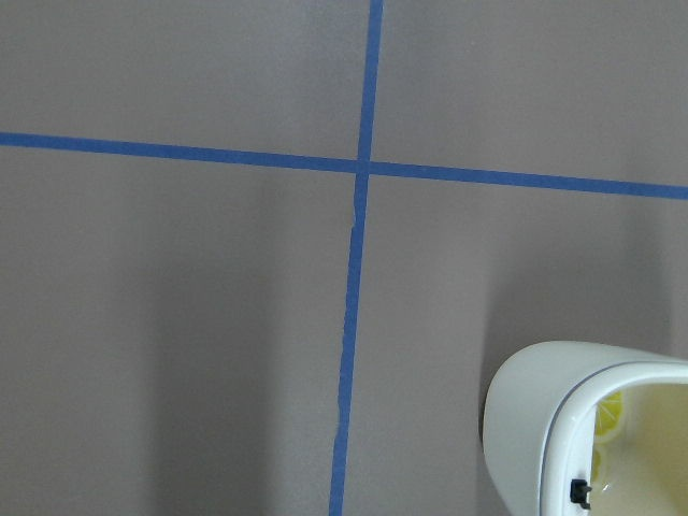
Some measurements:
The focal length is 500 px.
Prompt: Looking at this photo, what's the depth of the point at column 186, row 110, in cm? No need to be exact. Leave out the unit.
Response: 38

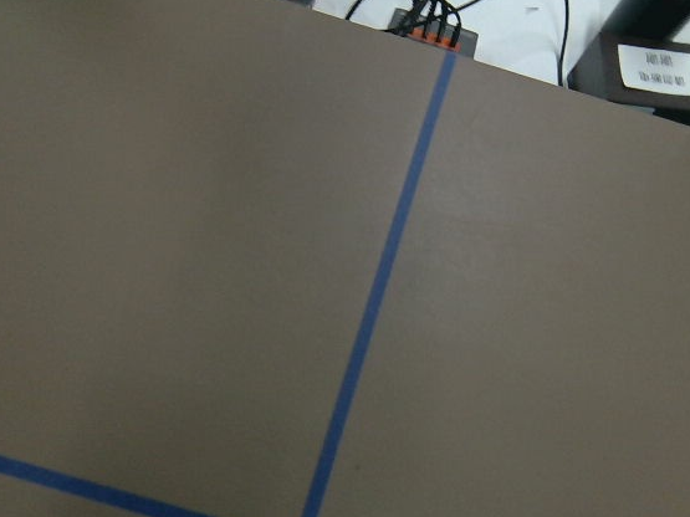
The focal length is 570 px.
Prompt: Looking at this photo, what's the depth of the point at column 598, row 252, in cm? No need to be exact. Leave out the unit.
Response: 44

